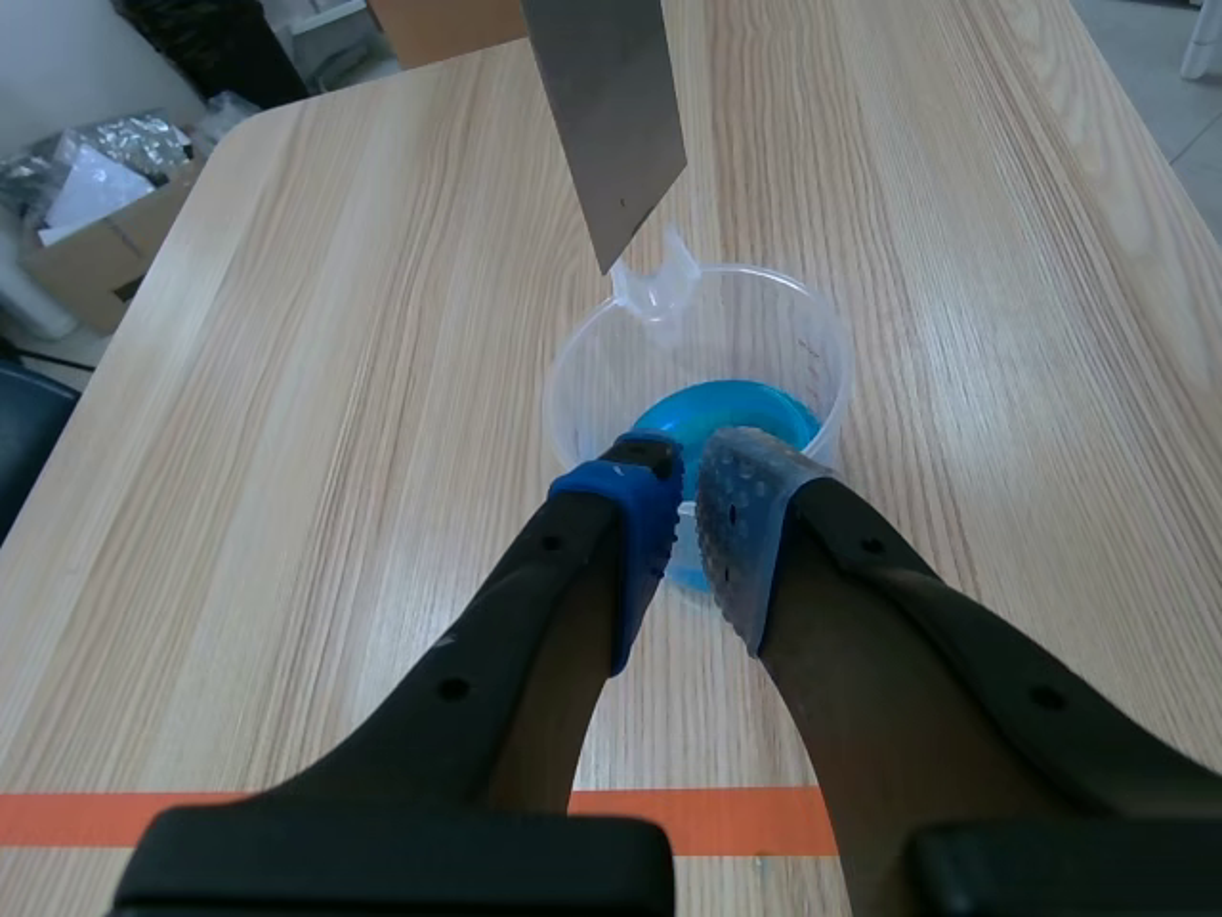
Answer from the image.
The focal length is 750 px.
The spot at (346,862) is 21.0cm above the tabletop.
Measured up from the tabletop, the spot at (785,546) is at 16.0cm.
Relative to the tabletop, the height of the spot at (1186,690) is 0.0cm.
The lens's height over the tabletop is 25.3cm.
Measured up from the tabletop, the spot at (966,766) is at 17.6cm.
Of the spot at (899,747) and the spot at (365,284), the spot at (365,284) is lower.
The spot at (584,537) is 17.7cm above the tabletop.
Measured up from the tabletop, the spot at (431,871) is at 20.9cm.
